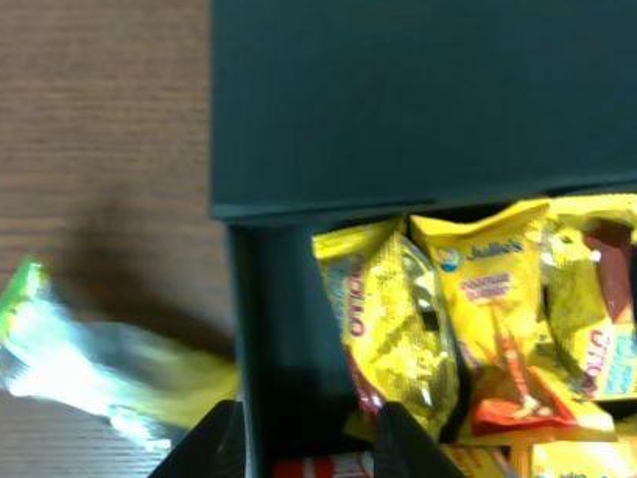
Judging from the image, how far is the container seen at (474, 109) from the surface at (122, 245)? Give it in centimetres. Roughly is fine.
18 centimetres
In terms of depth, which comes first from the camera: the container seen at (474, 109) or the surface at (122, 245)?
The container seen at (474, 109)
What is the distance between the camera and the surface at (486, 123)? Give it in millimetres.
184 millimetres
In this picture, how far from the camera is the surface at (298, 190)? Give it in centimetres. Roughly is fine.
17 centimetres
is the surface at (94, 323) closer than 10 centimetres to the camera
No
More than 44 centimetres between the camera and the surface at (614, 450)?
No
